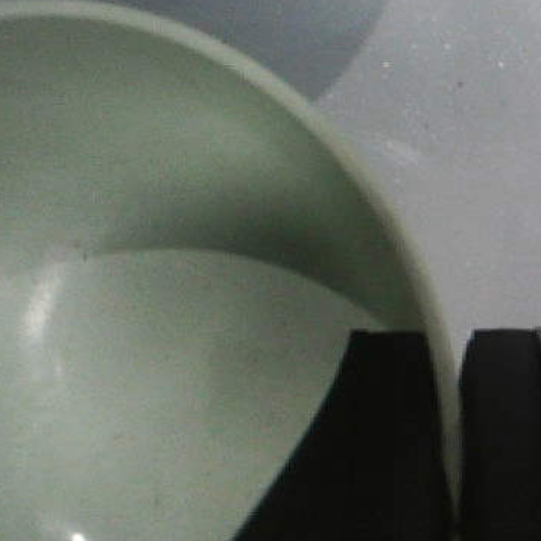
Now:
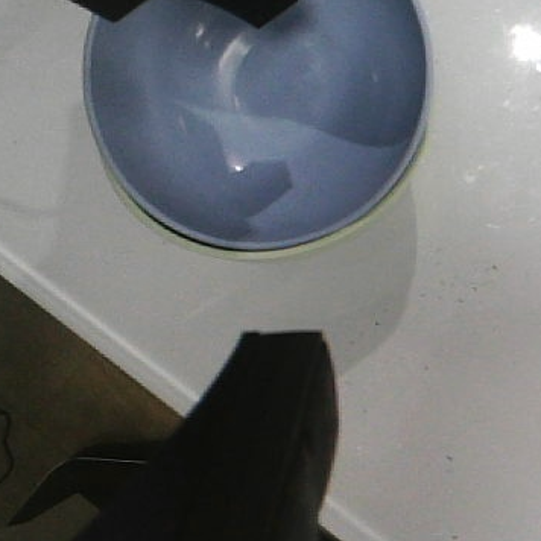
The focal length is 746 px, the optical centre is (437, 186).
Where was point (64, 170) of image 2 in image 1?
out of view
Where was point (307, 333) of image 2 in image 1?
on the gripper
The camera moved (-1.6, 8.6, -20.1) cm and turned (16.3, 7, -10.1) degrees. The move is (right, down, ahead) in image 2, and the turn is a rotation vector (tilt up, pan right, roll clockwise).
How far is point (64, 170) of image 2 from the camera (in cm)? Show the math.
In image 1: out of view, so can't triangulate
Depth: about 35.6 cm
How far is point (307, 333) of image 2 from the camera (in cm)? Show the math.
In image 1: it moves with the camera, so can't triangulate
Depth: about 10.5 cm
